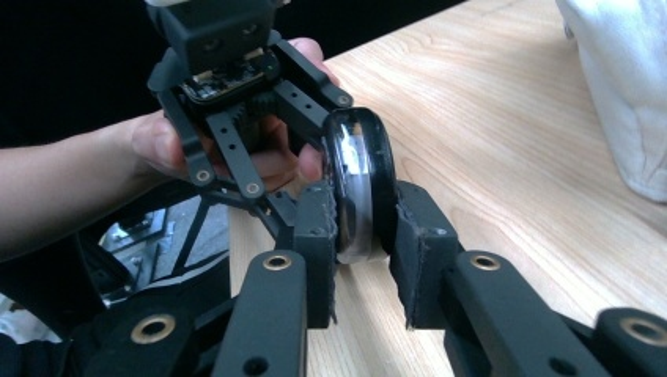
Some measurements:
Assess if the spot at pixel (326,90) is at a larger distance from the camera than the spot at pixel (430,236).
=> Yes
Work out how far the spot at pixel (205,226) is from the spot at pixel (648,297). No need to be exact. Answer in a sentence.
=> Measured in 3D, the distance from the spot at pixel (205,226) to the spot at pixel (648,297) is 1398 mm.
Is the gap between the camera and the spot at pixel (205,226) smaller than 800 mm?
=> No
What's the z-distance of the spot at pixel (648,297) from the camera? No need to be exact. Answer in a sentence.
=> The estimated depth of the spot at pixel (648,297) from the camera is 120 mm.
Distance of the spot at pixel (650,307) relative to the spot at pixel (430,236)? No need to be exact. Answer in a sentence.
=> The distance separating the spot at pixel (430,236) and the spot at pixel (650,307) is roughly 105 mm.
How far is the spot at pixel (650,307) from where the picture was taken? No need to be exact. Answer in a sentence.
=> The distance from the camera to the spot at pixel (650,307) comes out to 118 mm.
From the camera, how far is the spot at pixel (368,161)? No need to be exact. Answer in a sentence.
=> Relative to the camera, the spot at pixel (368,161) sits at a depth of 90 mm.
I'd like the distance from the camera to the spot at pixel (373,208). No need to be exact. Answer in a sentence.
=> Looking through the camera, the spot at pixel (373,208) is about 90 mm away.
